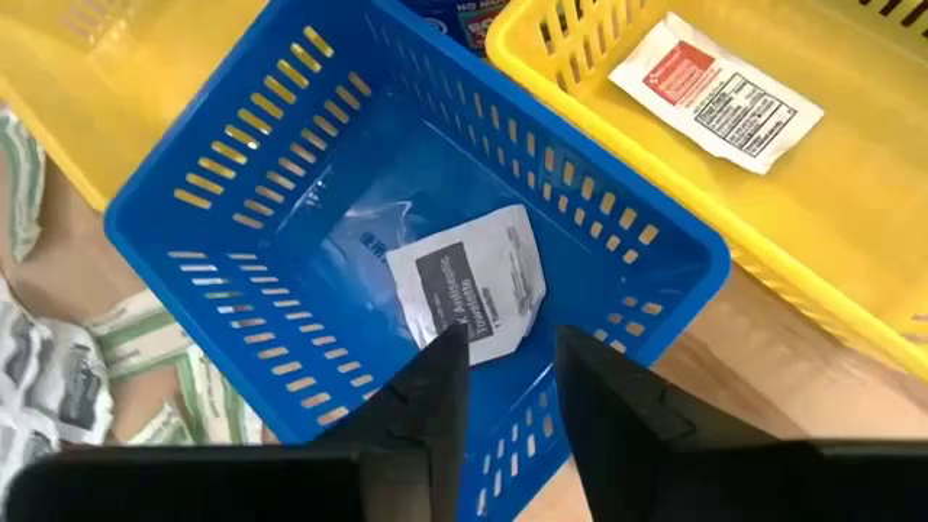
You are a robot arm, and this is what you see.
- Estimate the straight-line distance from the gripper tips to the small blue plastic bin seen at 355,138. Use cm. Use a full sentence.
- The small blue plastic bin seen at 355,138 sits 12.4 centimetres from the gripper's fingertips.
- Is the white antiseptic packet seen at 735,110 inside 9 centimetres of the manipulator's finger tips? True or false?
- false
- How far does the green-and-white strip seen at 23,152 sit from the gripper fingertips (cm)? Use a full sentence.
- The distance from the fingertips to the green-and-white strip seen at 23,152 is 28.6 centimetres.
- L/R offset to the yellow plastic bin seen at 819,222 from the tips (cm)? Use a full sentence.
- The lateral offset of the yellow plastic bin seen at 819,222 from the gripper fingertips is 10.2 centimetres right.
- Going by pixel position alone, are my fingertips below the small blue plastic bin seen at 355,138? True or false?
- True.
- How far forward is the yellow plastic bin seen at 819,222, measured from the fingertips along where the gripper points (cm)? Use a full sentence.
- Projected onto the approach axis, the distance from the fingertips to the yellow plastic bin seen at 819,222 comes to 5.0 centimetres.
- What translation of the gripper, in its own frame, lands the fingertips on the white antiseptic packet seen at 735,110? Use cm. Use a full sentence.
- The hand-frame displacement from the fingertips to the white antiseptic packet seen at 735,110 is 8.0 centimetres right, 4.8 centimetres up and 7.3 centimetres forward.
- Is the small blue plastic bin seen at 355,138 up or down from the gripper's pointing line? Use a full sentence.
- To aim directly at the small blue plastic bin seen at 355,138, the end effector must shift, in its own frame, up.
